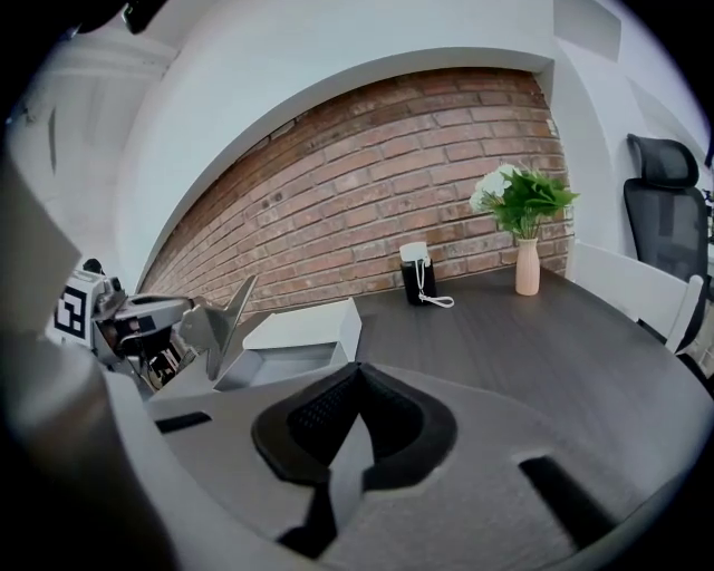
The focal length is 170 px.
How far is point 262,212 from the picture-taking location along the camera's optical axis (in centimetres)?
59.6

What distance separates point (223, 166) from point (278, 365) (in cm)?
76.5

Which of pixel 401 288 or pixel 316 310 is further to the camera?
pixel 401 288

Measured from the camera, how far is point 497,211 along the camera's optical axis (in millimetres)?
280

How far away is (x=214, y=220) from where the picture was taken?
2.201 ft

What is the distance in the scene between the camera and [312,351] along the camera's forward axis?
0.301 m

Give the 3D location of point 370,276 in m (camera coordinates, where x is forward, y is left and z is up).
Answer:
(0.580, -0.040, 0.014)

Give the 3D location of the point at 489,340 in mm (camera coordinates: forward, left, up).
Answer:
(238, -222, -104)

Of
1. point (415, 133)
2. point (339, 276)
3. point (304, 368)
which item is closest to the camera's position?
point (304, 368)

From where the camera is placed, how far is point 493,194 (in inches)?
9.94

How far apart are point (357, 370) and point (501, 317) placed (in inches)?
13.17

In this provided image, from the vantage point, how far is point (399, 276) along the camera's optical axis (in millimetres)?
555

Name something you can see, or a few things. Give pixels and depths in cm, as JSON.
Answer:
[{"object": "box", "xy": [298, 331], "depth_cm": 32.5}]

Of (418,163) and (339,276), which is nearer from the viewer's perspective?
(418,163)

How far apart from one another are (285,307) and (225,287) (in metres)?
0.425

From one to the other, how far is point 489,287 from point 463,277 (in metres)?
0.107

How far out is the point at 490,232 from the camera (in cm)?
43.5

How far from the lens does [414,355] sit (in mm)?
274
